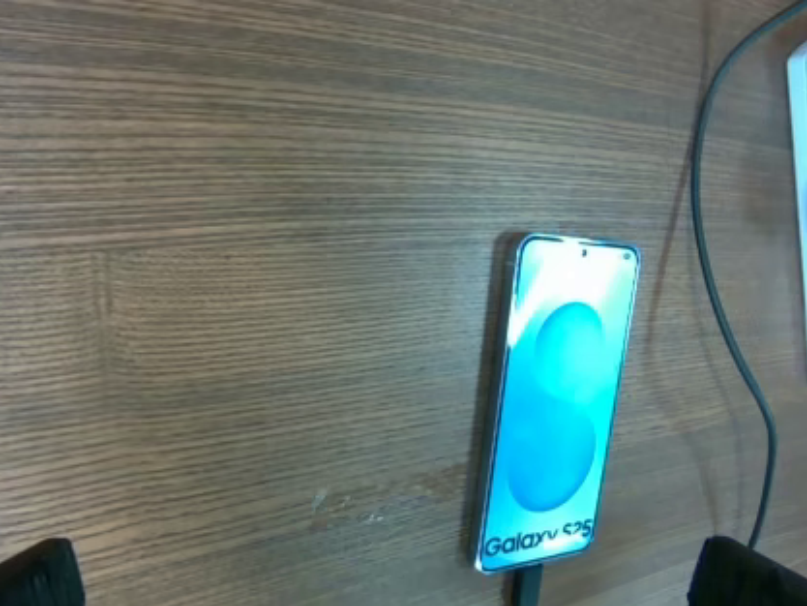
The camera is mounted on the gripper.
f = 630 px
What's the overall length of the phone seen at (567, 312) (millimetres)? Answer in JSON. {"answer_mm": 144}
